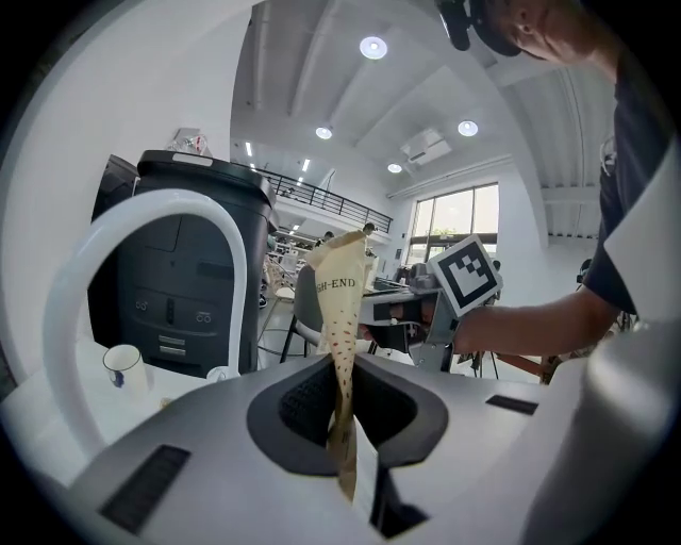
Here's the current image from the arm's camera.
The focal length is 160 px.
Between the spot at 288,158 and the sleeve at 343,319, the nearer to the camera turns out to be the sleeve at 343,319.
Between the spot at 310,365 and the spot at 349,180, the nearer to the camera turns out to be the spot at 310,365.
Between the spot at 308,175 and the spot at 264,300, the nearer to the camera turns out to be the spot at 264,300.
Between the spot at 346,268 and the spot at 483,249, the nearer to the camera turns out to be the spot at 346,268.
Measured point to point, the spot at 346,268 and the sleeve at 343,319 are 33 millimetres apart.
